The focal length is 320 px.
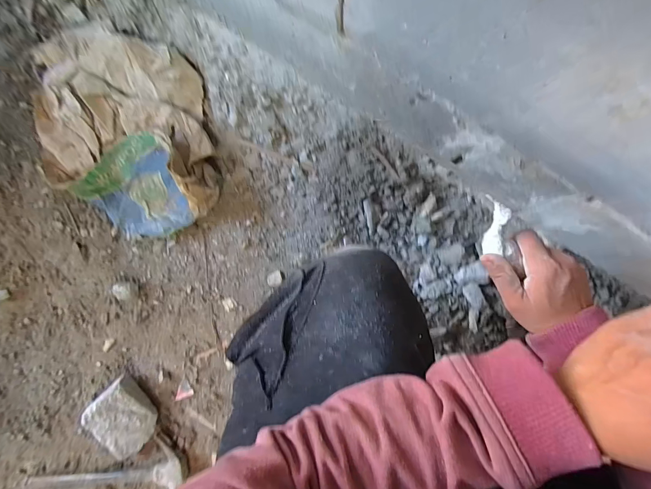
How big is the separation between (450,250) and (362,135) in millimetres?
240

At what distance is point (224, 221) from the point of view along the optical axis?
0.557 meters

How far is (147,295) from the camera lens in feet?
1.876

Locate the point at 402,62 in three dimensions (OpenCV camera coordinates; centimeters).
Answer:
(7.9, -18.5, 32.8)

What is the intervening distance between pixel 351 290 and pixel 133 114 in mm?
480

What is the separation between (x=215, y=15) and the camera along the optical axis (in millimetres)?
480

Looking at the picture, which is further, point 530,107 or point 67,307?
point 67,307

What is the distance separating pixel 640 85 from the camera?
205 millimetres

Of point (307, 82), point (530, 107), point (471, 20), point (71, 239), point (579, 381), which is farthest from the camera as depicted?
point (71, 239)

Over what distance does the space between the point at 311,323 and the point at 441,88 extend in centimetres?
27.3

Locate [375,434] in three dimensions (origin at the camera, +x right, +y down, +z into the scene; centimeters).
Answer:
(3.4, 13.1, 22.3)

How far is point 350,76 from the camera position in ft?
1.353

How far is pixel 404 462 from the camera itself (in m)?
0.210

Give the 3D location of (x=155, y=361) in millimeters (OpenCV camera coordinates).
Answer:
(-308, 211, 582)

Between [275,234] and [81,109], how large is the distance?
1.228ft

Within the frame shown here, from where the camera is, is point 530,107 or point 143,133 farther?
point 143,133

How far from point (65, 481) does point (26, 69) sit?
735 millimetres

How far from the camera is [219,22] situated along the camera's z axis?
49.2cm

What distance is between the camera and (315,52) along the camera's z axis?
0.410 metres

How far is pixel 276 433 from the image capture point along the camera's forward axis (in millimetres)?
235

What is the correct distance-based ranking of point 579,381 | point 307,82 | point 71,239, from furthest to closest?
point 71,239, point 307,82, point 579,381

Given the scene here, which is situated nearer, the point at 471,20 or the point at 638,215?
the point at 471,20

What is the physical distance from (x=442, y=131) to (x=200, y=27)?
423 millimetres
